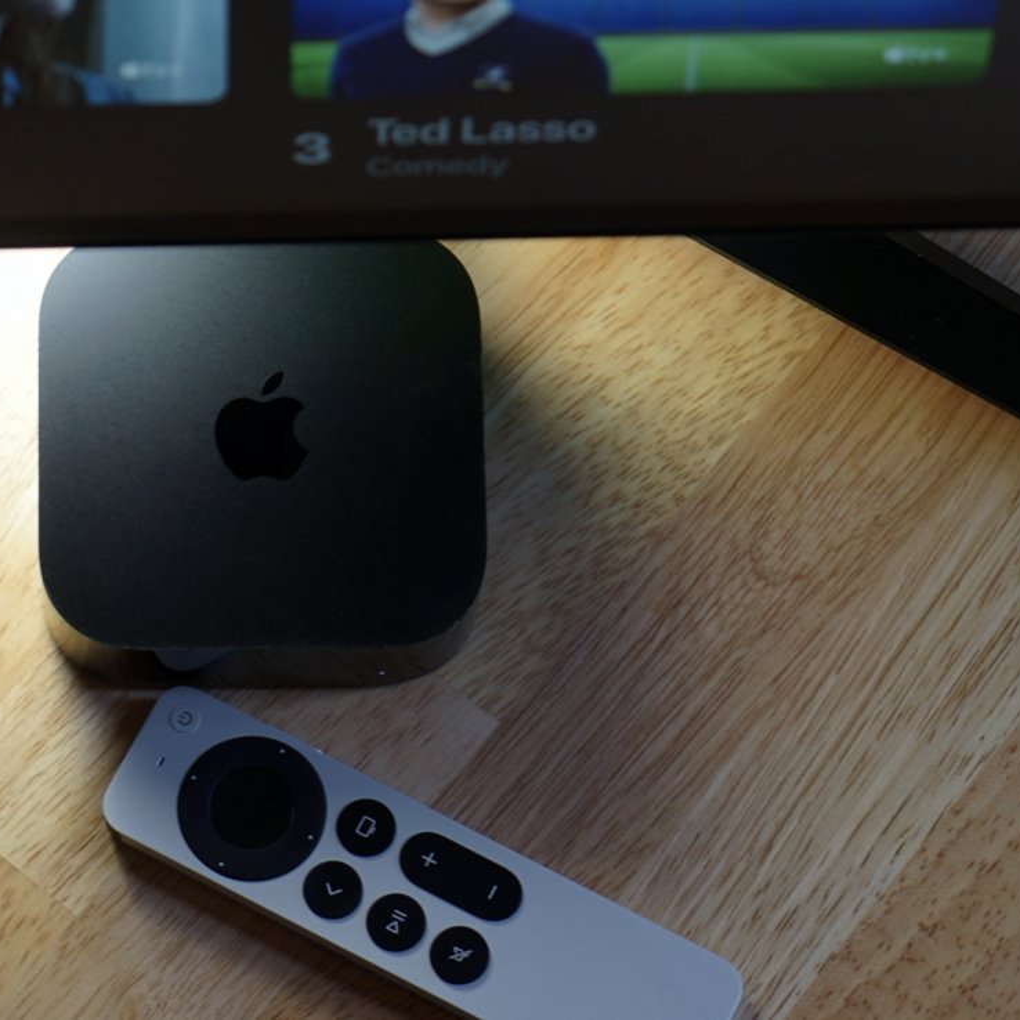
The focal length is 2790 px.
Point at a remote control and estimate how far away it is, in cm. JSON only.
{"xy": [397, 879], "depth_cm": 55.1}
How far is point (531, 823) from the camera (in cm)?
56.1
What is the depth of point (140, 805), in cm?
55.5
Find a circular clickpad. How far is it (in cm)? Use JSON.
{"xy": [252, 809], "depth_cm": 55.7}
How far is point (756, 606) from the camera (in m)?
0.575
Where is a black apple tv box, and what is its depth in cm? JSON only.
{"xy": [260, 459], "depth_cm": 55.6}
